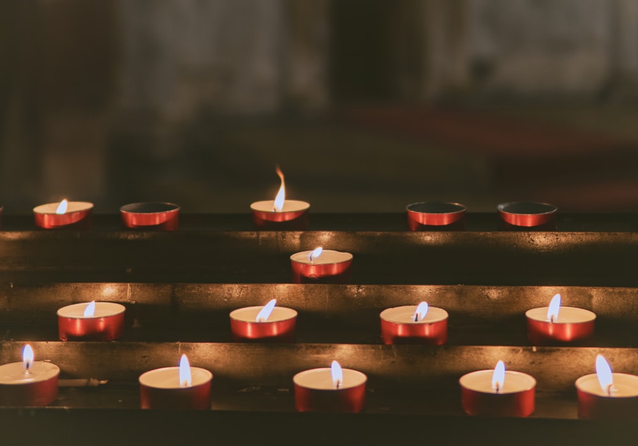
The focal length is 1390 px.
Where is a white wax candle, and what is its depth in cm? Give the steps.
Pixel: (326, 379)
Edge pixels: (292, 379), (367, 379)
Span in the image = 367 − 292 = 75 px
Actual span ≈ 4.0 cm
Depth = focal length × actual span ÷ span in the image = 1390 × 4.0 ÷ 75 = 74.1 cm
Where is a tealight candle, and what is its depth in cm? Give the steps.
Pixel: (330, 390)
Edge pixels: (295, 390), (365, 389)
Span in the image = √((365 − 295)² + (390 − 389)²) = 70 px
Actual span ≈ 3.6 cm
Depth = focal length × actual span ÷ span in the image = 1390 × 3.6 ÷ 70 = 71.5 cm
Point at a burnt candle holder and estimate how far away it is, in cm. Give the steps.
Pixel: (150, 215)
Edge pixels: (120, 214), (178, 217)
Span in the image = √((178 − 120)² + (217 − 214)²) = 58 px
Actual span ≈ 3.9 cm
Depth = focal length × actual span ÷ span in the image = 1390 × 3.9 ÷ 58 = 93.5 cm
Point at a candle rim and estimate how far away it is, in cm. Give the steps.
Pixel: (413, 309)
Edge pixels: (379, 314), (449, 315)
Span in the image = √((449 − 379)² + (315 − 314)²) = 70 px
Actual span ≈ 4.0 cm
Depth = focal length × actual span ÷ span in the image = 1390 × 4.0 ÷ 70 = 79.4 cm
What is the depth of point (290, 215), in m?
0.909
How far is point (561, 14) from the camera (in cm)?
95.1
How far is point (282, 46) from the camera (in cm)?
98.4
